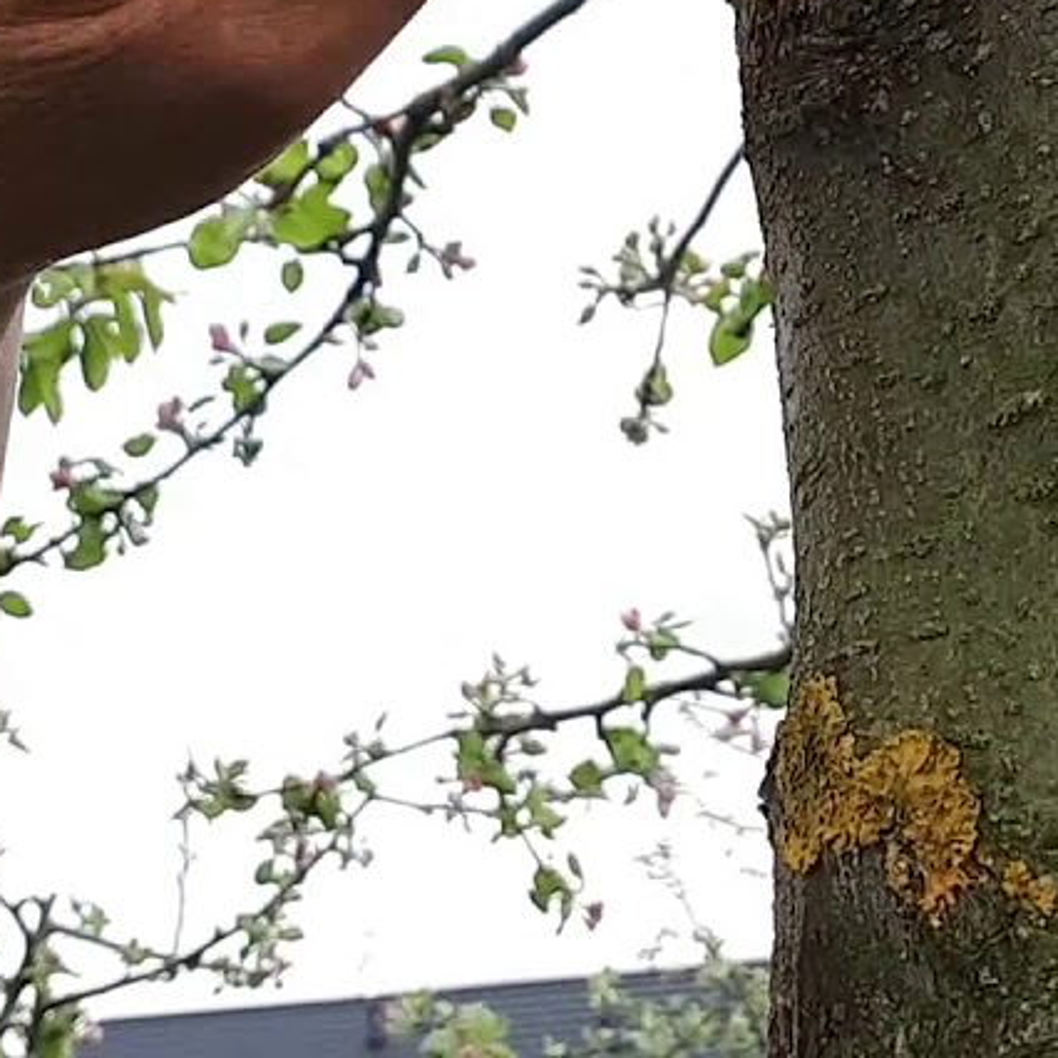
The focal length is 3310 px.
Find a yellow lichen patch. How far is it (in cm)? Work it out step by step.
Location: (887, 808)
Endpoints: (778, 738), (1049, 915)
Size in pixels = √((1049 − 778)² + (915 − 738)²) = 324 px
Physical size ≈ 3.9 cm
Depth = focal length × physical size ÷ size in pixels = 3310 × 3.9 ÷ 324 = 39.8 cm
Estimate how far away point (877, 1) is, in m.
0.427
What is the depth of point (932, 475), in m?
0.412
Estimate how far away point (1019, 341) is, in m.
0.408
